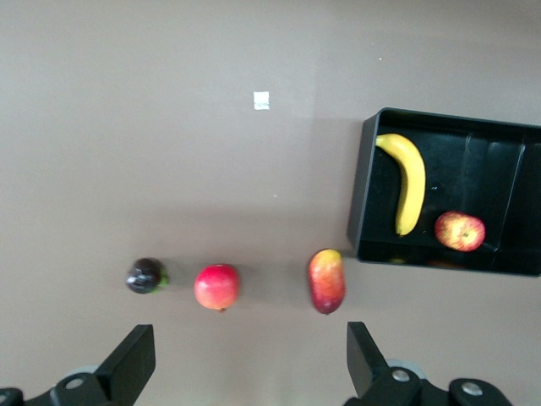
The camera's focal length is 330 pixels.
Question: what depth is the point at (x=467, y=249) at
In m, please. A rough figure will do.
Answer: 0.56 m.

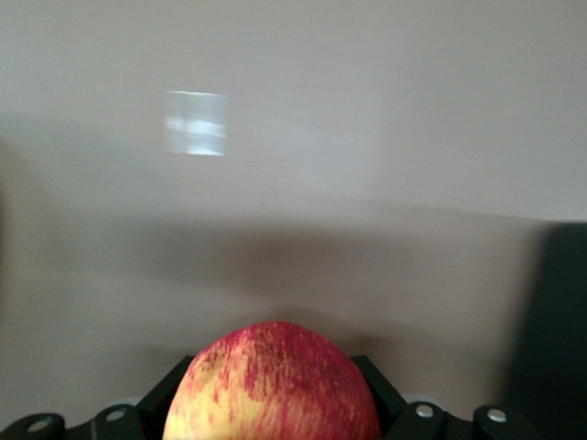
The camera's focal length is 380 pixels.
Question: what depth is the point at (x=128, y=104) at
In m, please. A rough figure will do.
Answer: 0.18 m.

